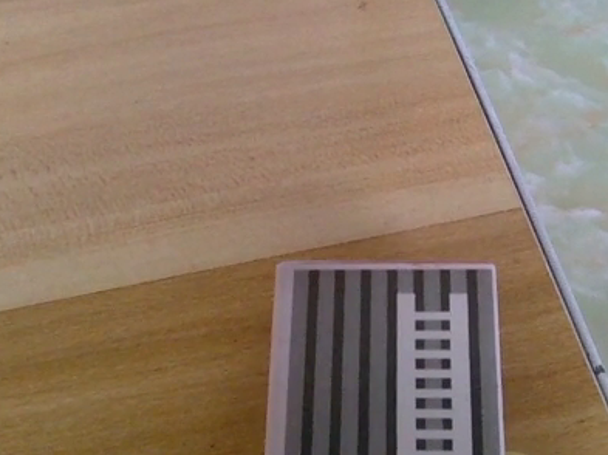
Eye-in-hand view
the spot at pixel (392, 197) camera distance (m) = 0.130
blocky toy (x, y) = (390, 389)
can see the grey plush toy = False.
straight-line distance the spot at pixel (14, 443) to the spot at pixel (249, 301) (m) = 0.047
